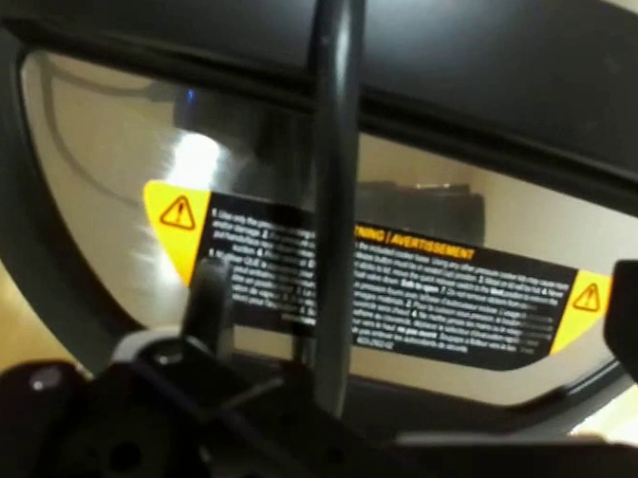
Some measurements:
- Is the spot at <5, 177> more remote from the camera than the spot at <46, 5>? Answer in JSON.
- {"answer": true}
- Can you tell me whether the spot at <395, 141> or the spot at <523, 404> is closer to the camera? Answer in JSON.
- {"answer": "spot at <395, 141>"}
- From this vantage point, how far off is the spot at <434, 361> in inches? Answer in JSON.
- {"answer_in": 8.1}
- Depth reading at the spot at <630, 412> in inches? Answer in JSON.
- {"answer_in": 20.7}
